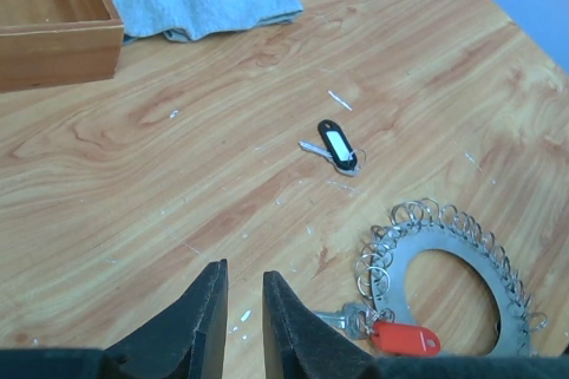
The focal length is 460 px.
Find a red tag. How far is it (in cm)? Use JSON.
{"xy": [396, 338], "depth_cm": 30.2}
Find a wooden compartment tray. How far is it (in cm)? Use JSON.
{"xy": [5, 17], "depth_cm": 30.9}
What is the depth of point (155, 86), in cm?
33.7
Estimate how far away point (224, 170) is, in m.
0.327
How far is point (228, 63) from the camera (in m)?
0.376
